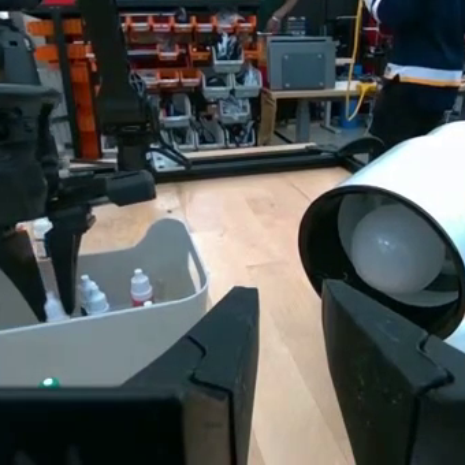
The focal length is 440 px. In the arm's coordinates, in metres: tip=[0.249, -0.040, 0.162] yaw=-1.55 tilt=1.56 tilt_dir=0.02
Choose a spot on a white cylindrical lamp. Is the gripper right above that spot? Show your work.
White cylindrical lamp: pixel (430, 219)
Spot straight below the gripper: below the image
Offset right in the image ≈ 0.079 m
Offset up in the image ≈ 0.110 m
Image right, in the arm's axes = (cos(yaw), sin(yaw)) = (cos(-1.55), sin(-1.55)) = (0.021, -1.000)
Image up, in the arm's axes = (-sin(yaw), cos(yaw)) = (1.000, 0.021)
Move = offset right × image right + offset up × image up = 0.079 × (0.021, -1.000) + 0.110 × (1.000, 0.021) = (0.112, -0.077) m
New position = tip + move = (0.249, -0.040) + (0.112, -0.077) = (0.361, -0.117) m
Distance to move = √(0.112² + (-0.077)²) = 0.136 m
Lined up (within 0.02 m)? 0.136 ≥ 0.02, so no
